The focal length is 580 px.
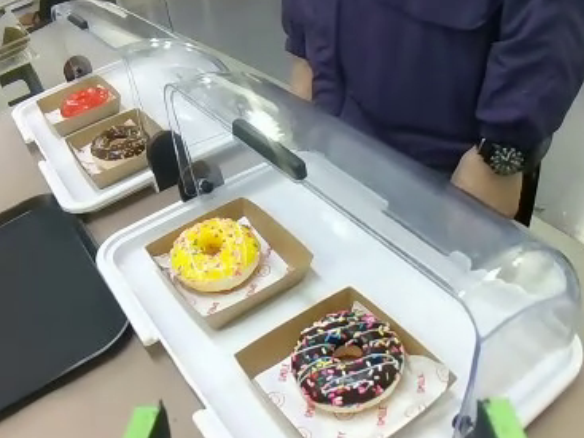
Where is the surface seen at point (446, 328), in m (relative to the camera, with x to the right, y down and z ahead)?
(0.135, 0.095, 0.488)

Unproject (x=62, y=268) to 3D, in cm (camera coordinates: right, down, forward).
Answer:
(-27.4, 5.7, 65.7)

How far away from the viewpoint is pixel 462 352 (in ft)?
1.53

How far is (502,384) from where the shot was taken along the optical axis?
37.6cm

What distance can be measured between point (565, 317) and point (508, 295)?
8.9 centimetres

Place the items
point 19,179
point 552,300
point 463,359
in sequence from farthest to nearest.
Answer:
point 19,179, point 463,359, point 552,300

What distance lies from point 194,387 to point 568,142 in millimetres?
1982

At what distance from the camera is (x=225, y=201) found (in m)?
0.67

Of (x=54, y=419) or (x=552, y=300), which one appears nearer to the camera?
(x=552, y=300)

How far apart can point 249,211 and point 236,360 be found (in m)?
0.20

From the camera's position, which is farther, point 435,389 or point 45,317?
point 45,317

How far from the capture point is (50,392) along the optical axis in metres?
0.51

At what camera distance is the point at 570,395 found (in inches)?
16.12

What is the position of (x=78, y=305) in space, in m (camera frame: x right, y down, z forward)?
(-0.233, 0.093, 0.602)

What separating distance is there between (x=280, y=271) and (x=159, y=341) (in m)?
0.13

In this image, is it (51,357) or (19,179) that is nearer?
(51,357)

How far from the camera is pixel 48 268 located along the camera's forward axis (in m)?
0.66

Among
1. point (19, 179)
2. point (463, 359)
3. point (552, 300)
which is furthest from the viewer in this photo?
point (19, 179)

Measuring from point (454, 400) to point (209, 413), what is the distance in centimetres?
19.5

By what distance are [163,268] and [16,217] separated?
311 millimetres

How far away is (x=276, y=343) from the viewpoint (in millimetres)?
487

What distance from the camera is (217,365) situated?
501 millimetres

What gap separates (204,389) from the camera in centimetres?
47.9
